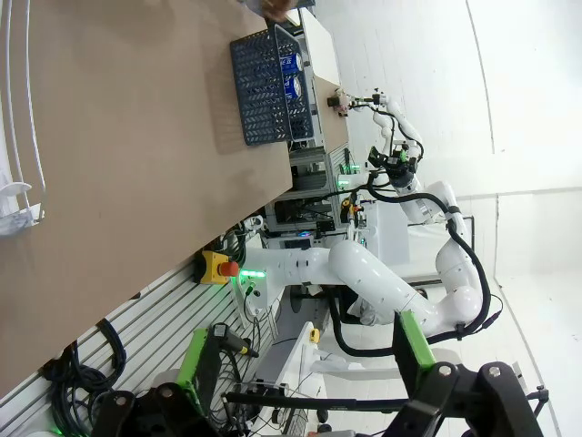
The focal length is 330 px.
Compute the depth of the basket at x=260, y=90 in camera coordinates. 29.5 in
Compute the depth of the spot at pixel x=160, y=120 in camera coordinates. 19.9 in
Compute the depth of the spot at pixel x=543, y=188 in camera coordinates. 134.1 in
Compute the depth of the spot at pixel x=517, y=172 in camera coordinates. 137.0 in
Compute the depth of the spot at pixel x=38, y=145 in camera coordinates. 11.5 in
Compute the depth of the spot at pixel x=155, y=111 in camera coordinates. 19.6 in
